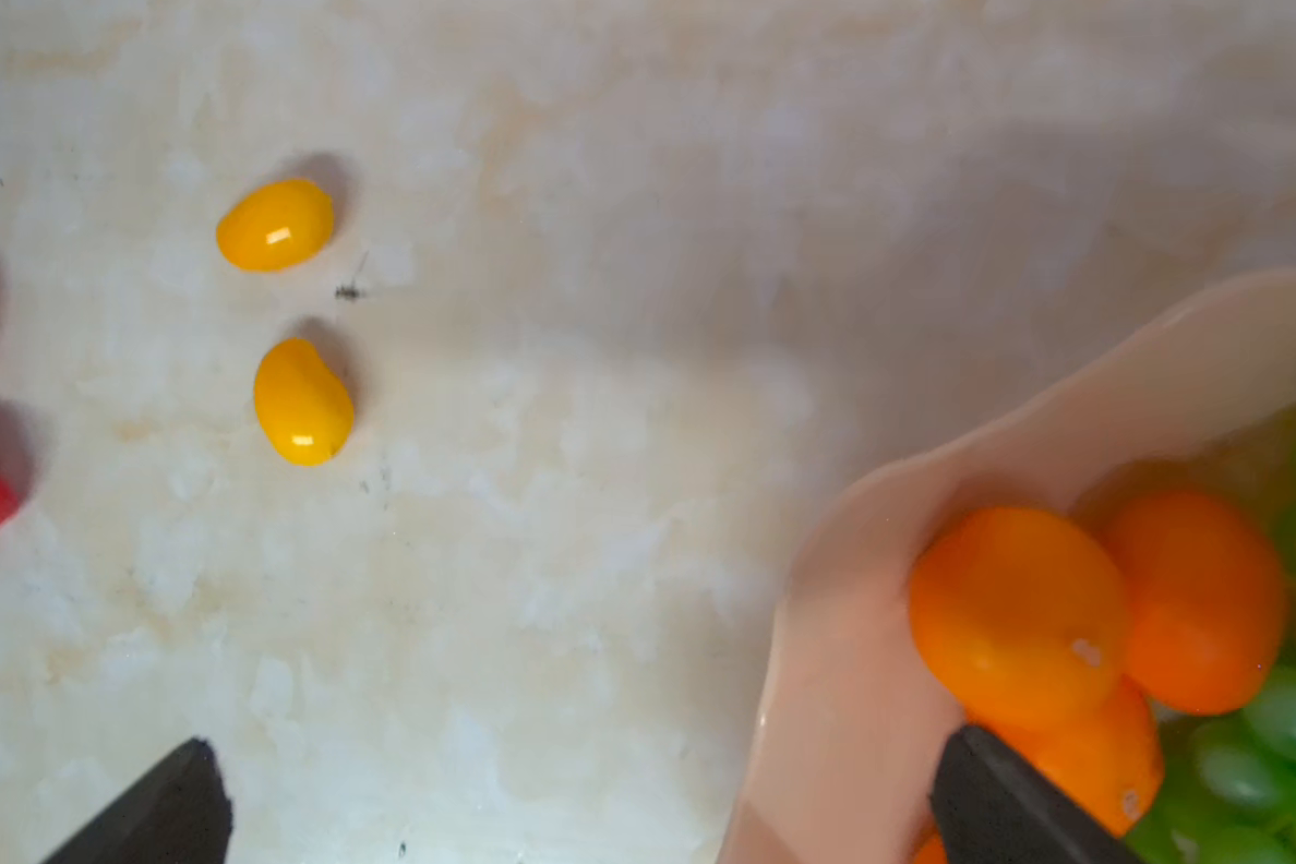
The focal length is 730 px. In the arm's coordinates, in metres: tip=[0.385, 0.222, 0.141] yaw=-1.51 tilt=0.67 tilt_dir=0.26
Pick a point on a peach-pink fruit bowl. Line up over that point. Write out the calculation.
Peach-pink fruit bowl: pixel (847, 637)
Where the gripper would land: (653, 633)
Offset right in the image: about 0.047 m
Offset up in the image: about 0.007 m
Image right, in the arm's axes = (cos(yaw), sin(yaw)) = (cos(-1.51), sin(-1.51)) = (0.061, -0.998)
Image up, in the arm's axes = (-sin(yaw), cos(yaw)) = (0.998, 0.061)
Move = offset right * image right + offset up * image up = 0.047 * (0.061, -0.998) + 0.007 * (0.998, 0.061) = (0.010, -0.046) m
New position = tip + move = (0.385, 0.222) + (0.010, -0.046) = (0.395, 0.176) m
Length of the move = sqrt(0.010^2 + (-0.046)^2) = 0.047 m
Lined up already (within 0.02 m)? 0.047 >= 0.02, so no
